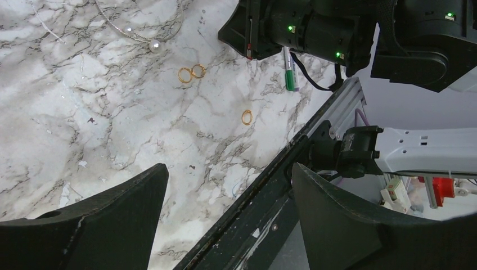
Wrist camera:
What is the current distance between the fingertips and the pearl seen at (154, 45)? Give it in inches. Answer in JSON. -> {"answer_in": 8.8}
